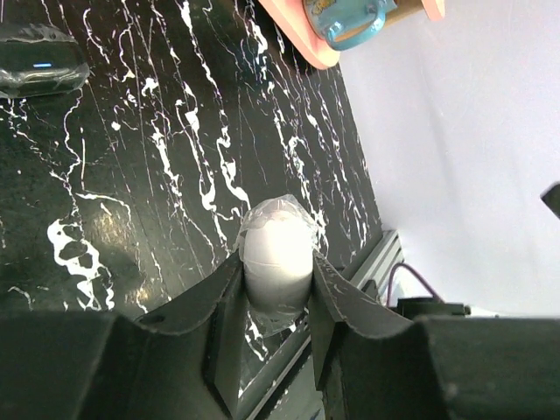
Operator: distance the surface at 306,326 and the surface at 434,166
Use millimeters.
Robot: Approx. 445 millimeters.
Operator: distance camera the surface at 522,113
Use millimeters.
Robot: Approx. 583 millimeters.
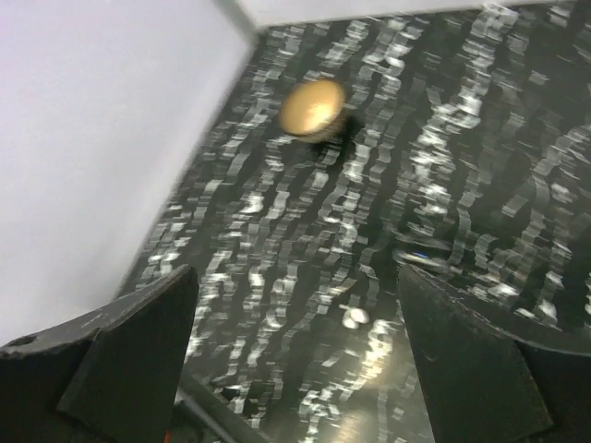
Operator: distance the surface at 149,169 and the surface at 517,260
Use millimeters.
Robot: Approx. 688 millimeters.
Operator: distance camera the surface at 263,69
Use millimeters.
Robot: Approx. 782 millimeters.
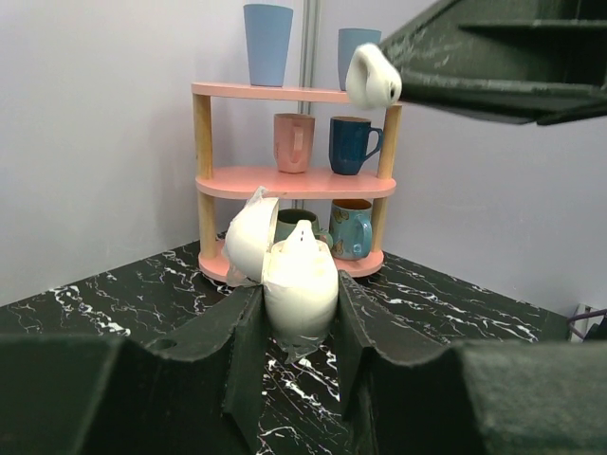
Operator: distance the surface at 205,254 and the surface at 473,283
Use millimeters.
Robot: Approx. 582 millimeters.
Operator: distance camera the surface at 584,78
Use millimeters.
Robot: Approx. 128 millimeters.
